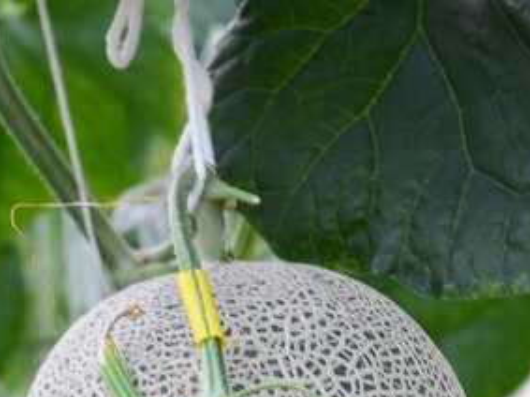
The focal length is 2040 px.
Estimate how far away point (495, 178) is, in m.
0.65
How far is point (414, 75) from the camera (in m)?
0.66
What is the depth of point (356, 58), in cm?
66.1
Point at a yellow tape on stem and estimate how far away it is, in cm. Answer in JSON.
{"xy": [199, 308], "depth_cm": 55.2}
